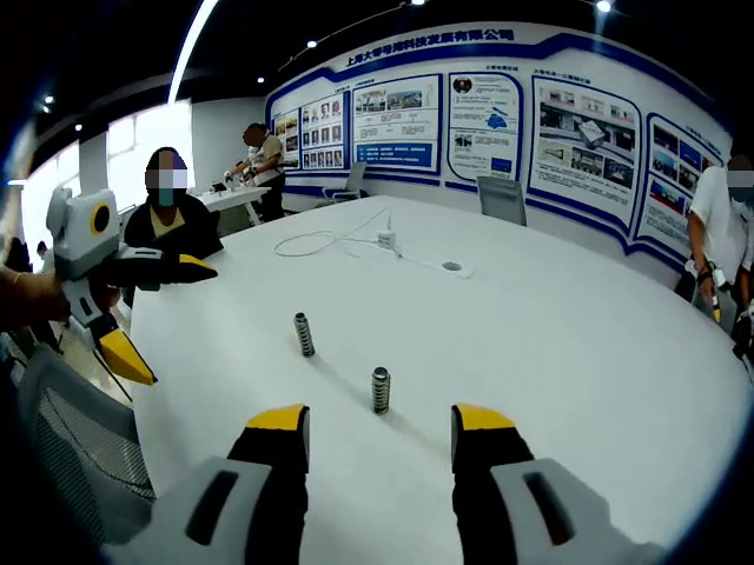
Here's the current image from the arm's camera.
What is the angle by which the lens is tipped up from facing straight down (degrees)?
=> 61 deg.
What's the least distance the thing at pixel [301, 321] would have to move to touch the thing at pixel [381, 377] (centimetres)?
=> 10.4 cm.
